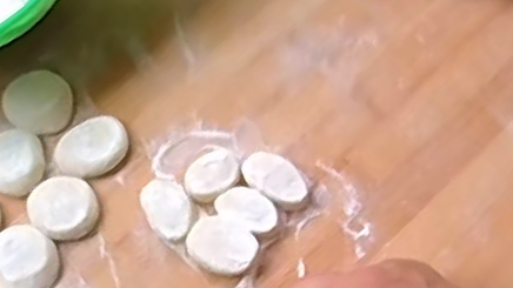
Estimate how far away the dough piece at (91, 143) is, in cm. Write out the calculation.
Opposite edges: (54, 147), (130, 147)
Real span ≈ 4.3 cm
Span in the image = 130 − 54 = 76 px
Focal length ≈ 760 px
Distance = focal length × real span ÷ span in the image = 760 × 4.3 ÷ 76 = 43.0 cm
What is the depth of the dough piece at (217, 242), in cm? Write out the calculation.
Opposite edges: (184, 245), (260, 245)
Real span ≈ 4.1 cm
Span in the image = 260 − 184 = 76 px
Distance = focal length × real span ÷ span in the image = 760 × 4.1 ÷ 76 = 41.0 cm
